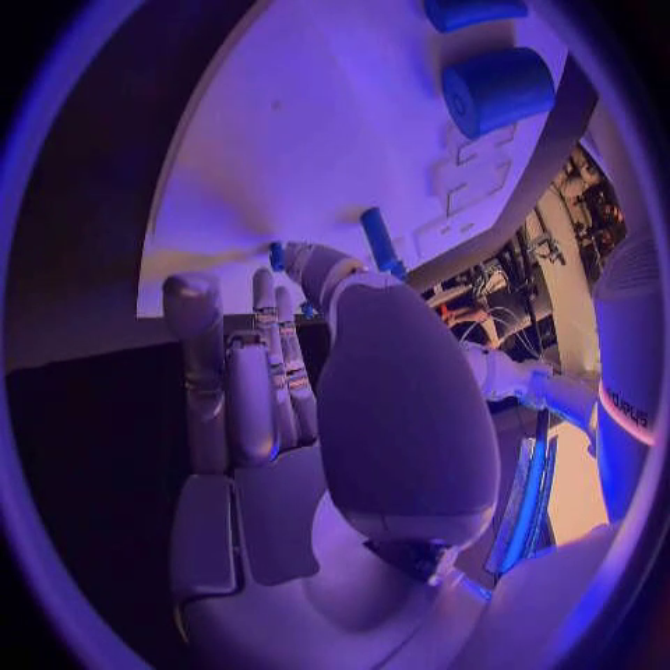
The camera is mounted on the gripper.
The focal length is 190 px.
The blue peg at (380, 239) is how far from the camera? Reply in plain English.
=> The blue peg at (380, 239) sits about 4.6 inches away.
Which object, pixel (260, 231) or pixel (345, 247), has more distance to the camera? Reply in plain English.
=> Pixel (345, 247) is deeper.
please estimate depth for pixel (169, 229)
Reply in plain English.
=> Looks like 2.6 inches.
